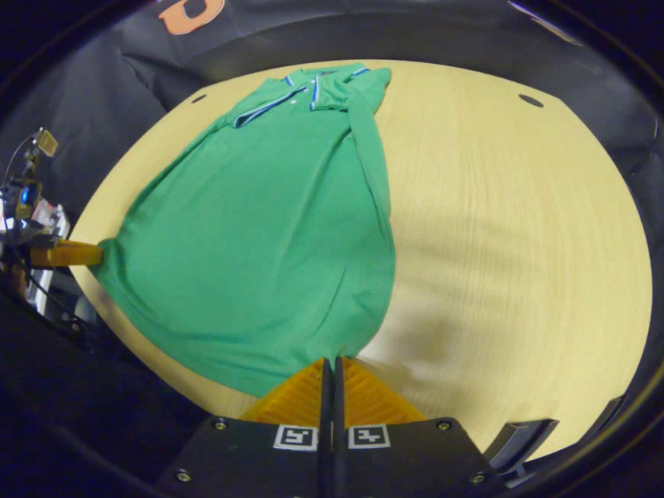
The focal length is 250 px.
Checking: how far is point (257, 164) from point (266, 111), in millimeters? Straight line: 159 mm.
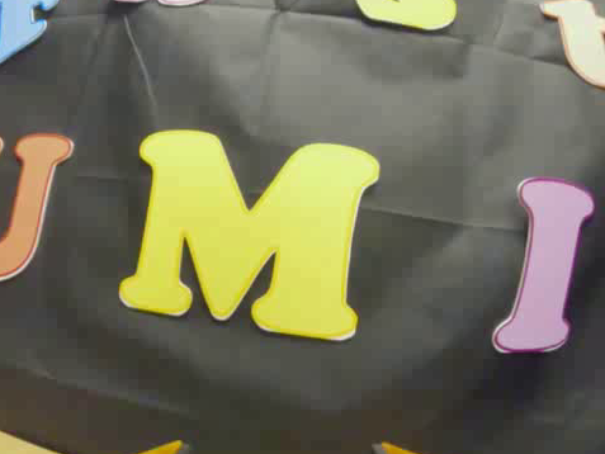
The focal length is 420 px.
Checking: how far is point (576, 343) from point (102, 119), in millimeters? Straight line: 884 mm.
